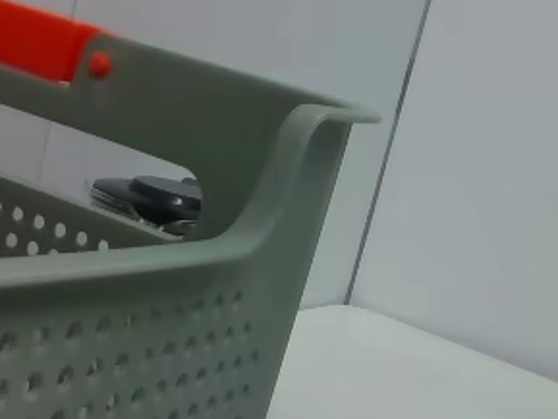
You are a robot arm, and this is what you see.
<question>Let me know the depth of the point at (421,224). Round it.</question>
<answer>The camera is 93 centimetres from the point at (421,224).</answer>
<question>Is the point at (85,138) or is the point at (512,282) the farther one from the camera?</question>
<answer>That's the point at (512,282).</answer>
<question>What's the camera depth reading for the point at (533,327)? Round it.</question>
<answer>The depth is 89 centimetres.</answer>
